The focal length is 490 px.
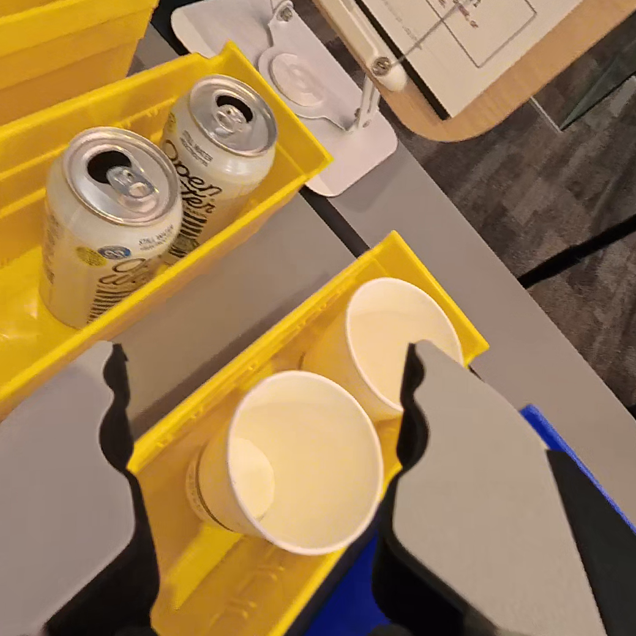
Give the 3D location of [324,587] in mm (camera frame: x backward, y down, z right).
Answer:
(-331, 190, 2)

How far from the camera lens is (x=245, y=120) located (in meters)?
0.297

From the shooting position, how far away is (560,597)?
6.5 centimetres

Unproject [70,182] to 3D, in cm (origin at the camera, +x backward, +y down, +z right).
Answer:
(-22.1, -6.1, -11.5)

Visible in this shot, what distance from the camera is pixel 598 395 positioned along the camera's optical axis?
1.968 ft

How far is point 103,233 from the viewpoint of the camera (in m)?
0.227

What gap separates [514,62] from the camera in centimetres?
35.0

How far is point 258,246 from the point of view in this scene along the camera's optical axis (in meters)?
0.425

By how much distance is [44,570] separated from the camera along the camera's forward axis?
0.061 m

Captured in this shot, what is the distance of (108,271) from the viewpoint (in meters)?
0.247

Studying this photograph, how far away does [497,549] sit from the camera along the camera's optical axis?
71mm
